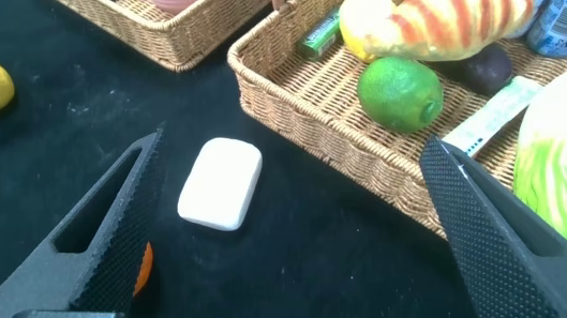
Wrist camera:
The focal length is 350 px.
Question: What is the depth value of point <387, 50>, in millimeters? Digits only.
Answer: 324

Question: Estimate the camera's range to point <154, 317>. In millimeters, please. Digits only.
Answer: 276

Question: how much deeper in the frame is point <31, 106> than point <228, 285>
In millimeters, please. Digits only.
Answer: 131

